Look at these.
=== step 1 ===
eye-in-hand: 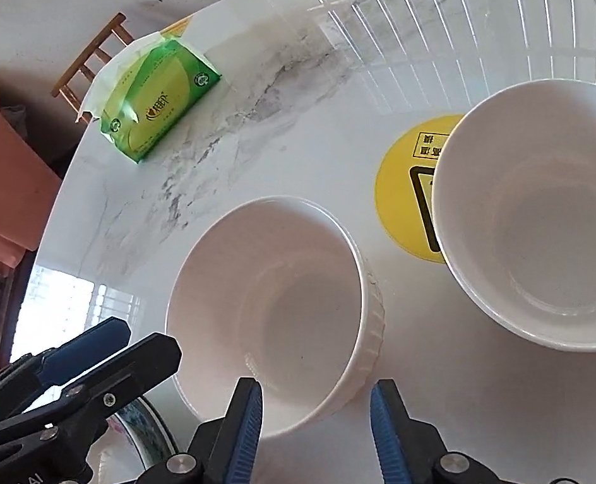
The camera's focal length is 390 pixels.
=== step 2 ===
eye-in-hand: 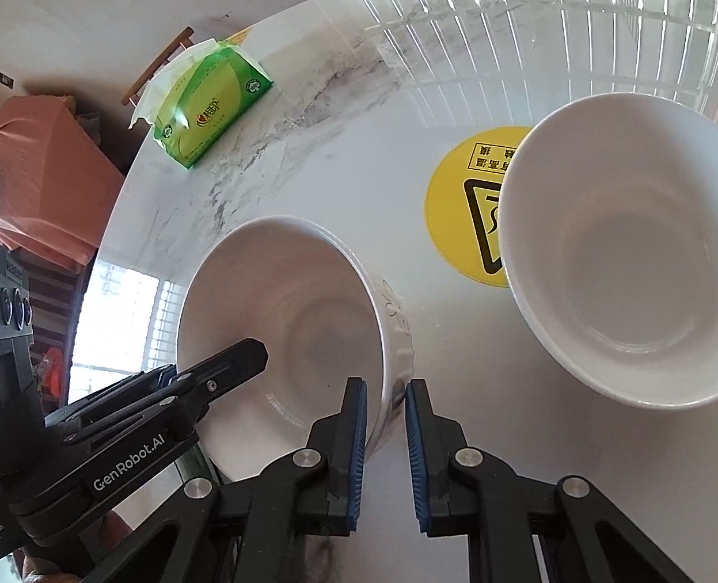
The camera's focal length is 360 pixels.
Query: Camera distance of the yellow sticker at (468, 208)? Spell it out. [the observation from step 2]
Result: Eighteen centimetres
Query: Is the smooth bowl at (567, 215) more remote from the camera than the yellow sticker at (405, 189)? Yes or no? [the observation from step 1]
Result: No
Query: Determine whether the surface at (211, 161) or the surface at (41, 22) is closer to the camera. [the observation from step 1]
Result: The surface at (211, 161)
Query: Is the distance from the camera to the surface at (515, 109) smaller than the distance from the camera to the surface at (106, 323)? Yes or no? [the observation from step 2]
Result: Yes
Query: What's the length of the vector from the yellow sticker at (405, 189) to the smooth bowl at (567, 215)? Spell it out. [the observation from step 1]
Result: Ten centimetres
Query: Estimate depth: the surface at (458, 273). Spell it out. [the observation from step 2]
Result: Eighteen centimetres
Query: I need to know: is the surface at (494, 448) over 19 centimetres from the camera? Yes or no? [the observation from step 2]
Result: No
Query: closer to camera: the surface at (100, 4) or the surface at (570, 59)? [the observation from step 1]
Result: The surface at (570, 59)
